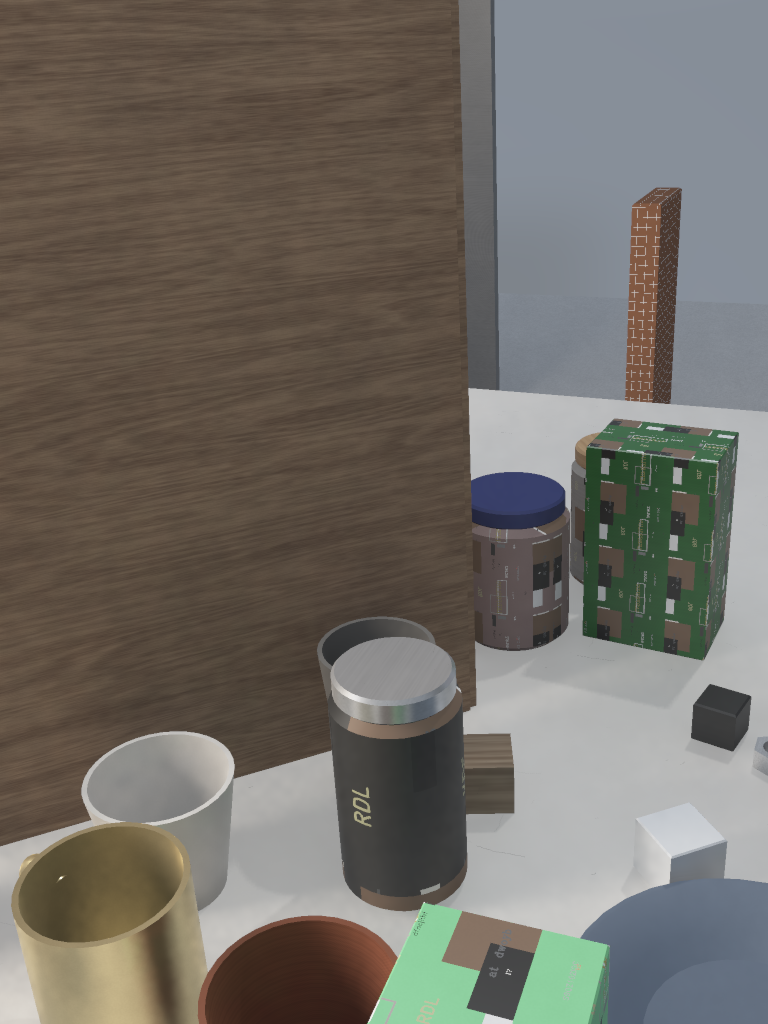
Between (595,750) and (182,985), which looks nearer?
(182,985)

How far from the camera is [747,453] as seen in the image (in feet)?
3.950

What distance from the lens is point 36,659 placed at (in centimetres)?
64.5

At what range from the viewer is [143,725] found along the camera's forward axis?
2.259 ft

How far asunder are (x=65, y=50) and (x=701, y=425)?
932mm

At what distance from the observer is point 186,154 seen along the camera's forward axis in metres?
0.575

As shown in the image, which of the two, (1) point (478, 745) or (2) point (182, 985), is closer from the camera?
(2) point (182, 985)

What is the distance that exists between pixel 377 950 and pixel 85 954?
123 millimetres

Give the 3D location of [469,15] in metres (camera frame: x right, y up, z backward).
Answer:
(0.249, 1.446, -3.187)

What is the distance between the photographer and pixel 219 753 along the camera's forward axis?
2.084 feet

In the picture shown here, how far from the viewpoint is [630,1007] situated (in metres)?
0.536

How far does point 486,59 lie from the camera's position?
10.553 feet

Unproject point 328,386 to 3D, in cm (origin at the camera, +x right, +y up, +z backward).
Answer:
(-3.3, 7.5, -65.3)

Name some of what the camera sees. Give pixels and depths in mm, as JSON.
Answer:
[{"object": "jar", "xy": [399, 772], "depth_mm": 566}]

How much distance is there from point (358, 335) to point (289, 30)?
0.169 meters

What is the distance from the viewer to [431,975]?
370 millimetres

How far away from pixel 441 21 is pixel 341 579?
1.099ft

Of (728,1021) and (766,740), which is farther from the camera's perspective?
(766,740)
